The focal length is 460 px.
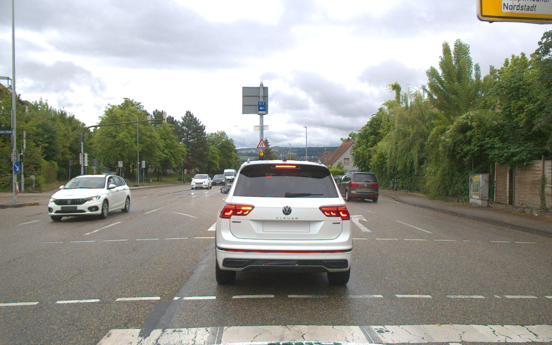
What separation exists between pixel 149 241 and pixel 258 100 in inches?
1039

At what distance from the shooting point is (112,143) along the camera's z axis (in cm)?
5981

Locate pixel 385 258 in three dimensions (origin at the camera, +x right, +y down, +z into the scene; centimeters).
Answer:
(188, 153, 835)

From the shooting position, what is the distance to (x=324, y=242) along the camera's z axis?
18.2ft

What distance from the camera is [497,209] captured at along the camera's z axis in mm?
18946

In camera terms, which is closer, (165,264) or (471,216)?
(165,264)

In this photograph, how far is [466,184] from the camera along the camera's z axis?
22461 mm

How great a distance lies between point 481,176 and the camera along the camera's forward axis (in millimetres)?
20654

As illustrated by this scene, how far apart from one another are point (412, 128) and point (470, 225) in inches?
799

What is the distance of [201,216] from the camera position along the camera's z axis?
16.0 metres

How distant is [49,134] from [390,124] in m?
33.4

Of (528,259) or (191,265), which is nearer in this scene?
(191,265)

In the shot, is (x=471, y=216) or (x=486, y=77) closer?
(x=471, y=216)

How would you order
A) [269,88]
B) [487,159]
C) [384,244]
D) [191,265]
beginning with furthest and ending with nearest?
[269,88], [487,159], [384,244], [191,265]

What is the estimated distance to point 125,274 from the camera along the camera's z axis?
7012 mm

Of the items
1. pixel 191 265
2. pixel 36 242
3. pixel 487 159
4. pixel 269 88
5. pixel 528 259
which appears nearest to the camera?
pixel 191 265

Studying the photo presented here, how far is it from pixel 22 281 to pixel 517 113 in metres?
17.4

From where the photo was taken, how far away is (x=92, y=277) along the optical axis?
6.89 m

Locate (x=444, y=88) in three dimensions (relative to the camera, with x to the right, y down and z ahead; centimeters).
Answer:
(865, -407, 2442)

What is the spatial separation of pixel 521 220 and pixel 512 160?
11.3 ft

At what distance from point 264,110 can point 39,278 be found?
29375 millimetres

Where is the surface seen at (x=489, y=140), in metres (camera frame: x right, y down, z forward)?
(8.70, -1.17, 19.29)

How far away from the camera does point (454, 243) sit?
10525mm
